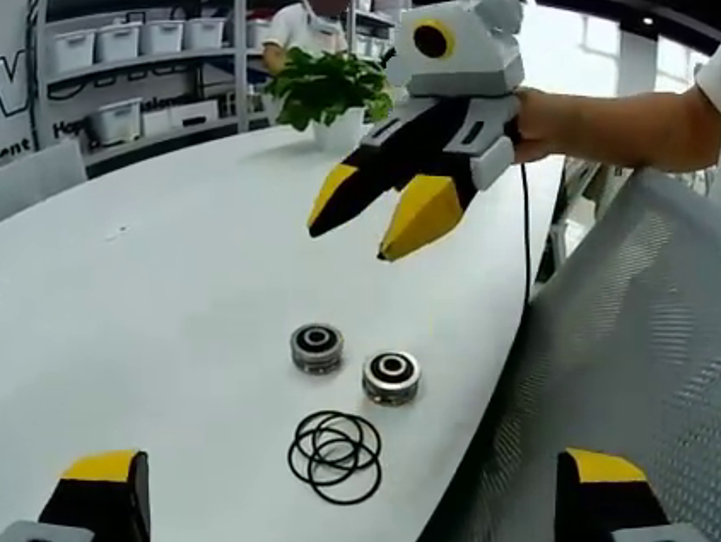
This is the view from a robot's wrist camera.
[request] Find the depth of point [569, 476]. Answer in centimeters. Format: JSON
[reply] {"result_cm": 8.0}
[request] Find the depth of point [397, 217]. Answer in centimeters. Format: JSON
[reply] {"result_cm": 17.6}
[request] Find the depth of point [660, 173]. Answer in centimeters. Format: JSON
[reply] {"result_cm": 22.5}
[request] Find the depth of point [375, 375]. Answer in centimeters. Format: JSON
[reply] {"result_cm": 24.7}
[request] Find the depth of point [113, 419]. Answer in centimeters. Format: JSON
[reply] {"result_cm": 21.4}
